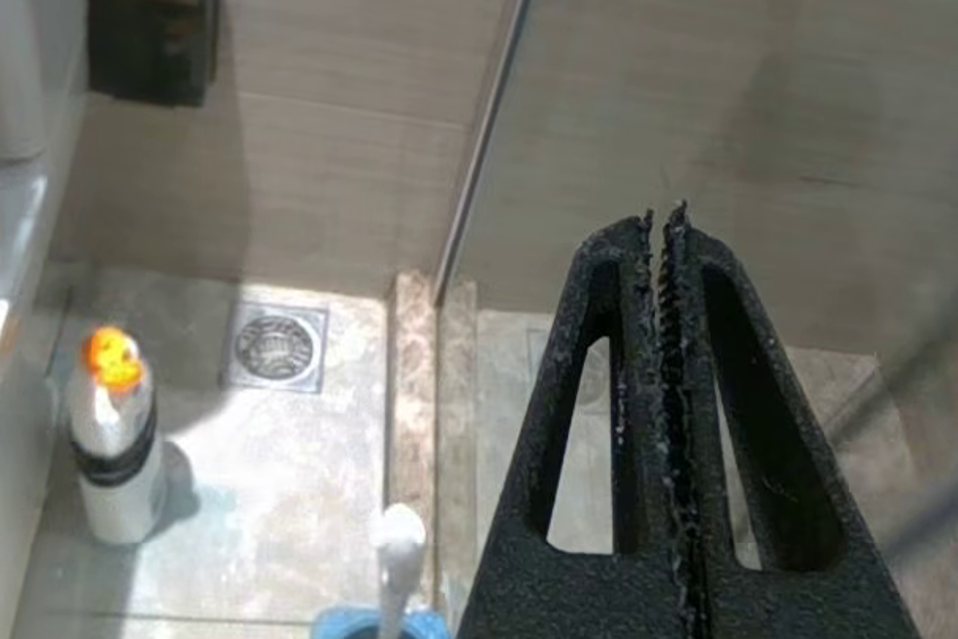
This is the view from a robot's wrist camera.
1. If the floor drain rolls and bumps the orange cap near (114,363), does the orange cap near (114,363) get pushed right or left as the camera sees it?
Left.
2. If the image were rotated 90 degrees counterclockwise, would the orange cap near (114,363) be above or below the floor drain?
Below.
